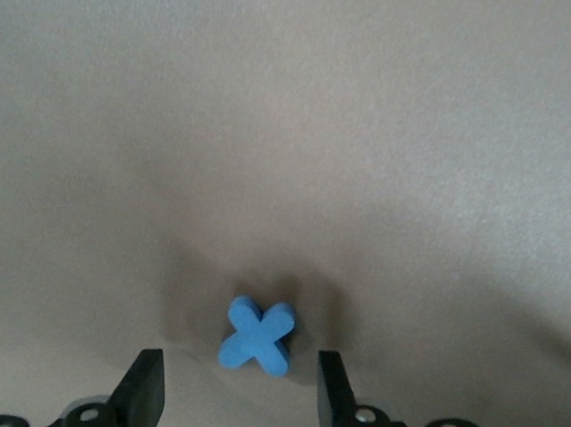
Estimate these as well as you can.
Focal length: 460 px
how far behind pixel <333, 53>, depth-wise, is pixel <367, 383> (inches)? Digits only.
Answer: 1.0
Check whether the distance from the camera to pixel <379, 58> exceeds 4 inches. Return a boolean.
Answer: True
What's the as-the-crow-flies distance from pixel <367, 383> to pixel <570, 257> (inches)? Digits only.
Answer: 3.1
